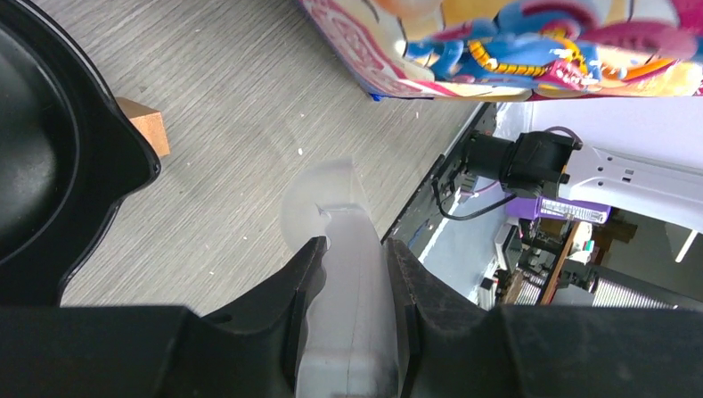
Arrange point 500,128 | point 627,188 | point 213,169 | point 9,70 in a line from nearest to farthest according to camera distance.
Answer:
1. point 9,70
2. point 213,169
3. point 627,188
4. point 500,128

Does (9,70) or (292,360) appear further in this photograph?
(9,70)

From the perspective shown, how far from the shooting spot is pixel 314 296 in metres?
0.10

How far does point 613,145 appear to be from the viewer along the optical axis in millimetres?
758

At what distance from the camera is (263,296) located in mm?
85

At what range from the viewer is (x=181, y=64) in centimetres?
21.7

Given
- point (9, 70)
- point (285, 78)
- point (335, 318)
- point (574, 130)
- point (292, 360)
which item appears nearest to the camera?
point (292, 360)

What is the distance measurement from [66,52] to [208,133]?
0.11 metres

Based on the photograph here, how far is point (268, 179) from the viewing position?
0.30 metres

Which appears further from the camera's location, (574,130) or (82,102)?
(574,130)

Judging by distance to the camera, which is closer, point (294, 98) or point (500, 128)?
point (294, 98)

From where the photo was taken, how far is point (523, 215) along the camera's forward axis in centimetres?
89.5

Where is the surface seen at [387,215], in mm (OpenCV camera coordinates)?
(43, 20, 463)

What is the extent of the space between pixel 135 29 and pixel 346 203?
14.1 cm

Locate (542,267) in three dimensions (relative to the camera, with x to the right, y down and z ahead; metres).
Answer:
(1.540, 0.551, 3.066)

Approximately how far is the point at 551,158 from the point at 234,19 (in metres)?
0.43

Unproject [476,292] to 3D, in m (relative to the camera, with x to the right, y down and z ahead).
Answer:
(0.308, 0.230, 0.943)

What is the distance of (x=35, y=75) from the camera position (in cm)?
14.9

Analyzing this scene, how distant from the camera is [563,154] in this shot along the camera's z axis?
494 millimetres

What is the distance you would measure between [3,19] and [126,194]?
69 millimetres

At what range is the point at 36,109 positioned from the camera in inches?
6.05

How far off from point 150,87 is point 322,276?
0.523 feet

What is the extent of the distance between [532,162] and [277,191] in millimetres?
361
